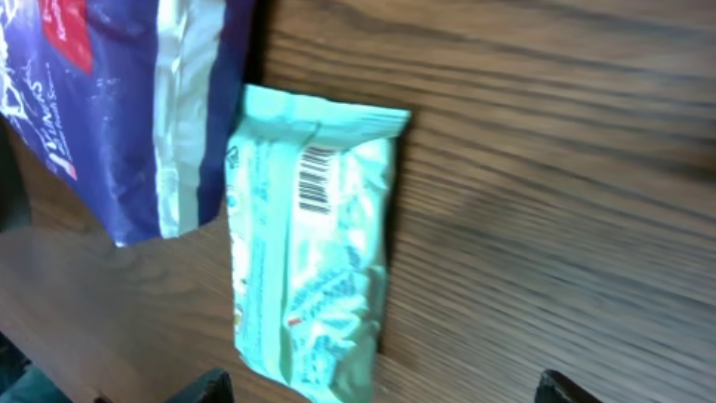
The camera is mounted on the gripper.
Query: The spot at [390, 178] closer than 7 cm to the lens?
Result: no
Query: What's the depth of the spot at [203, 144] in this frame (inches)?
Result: 7.4 in
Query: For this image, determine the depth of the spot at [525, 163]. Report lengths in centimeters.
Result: 14.3 cm
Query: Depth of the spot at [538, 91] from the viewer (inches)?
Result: 5.3 in
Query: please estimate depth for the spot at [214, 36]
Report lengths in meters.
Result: 0.168 m
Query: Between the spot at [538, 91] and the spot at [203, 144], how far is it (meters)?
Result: 0.123 m
